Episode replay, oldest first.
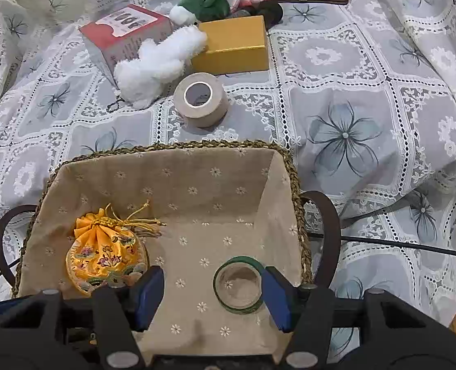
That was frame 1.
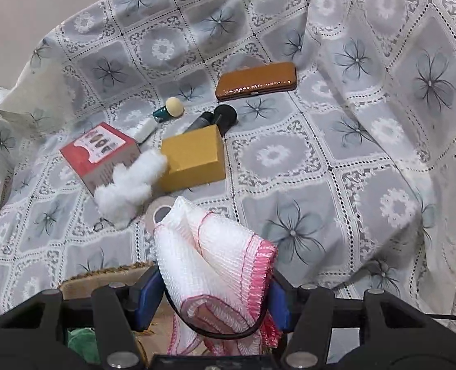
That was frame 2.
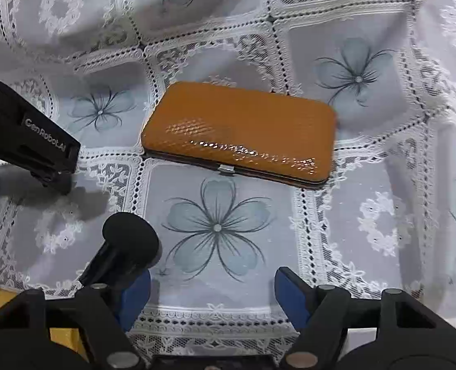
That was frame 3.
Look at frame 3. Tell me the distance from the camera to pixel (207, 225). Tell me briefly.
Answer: Maybe 20.1 cm.
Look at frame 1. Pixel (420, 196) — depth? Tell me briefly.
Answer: Somewhere near 29.7 cm.
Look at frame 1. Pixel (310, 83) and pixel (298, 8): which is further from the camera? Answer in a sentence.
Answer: The more distant is pixel (298, 8).
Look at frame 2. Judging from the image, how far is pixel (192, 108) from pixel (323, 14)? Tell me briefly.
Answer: Just about 29.4 cm.
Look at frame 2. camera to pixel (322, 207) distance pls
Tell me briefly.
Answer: 31.2 cm from the camera.
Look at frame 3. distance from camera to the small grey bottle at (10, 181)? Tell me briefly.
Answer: About 20.0 cm.
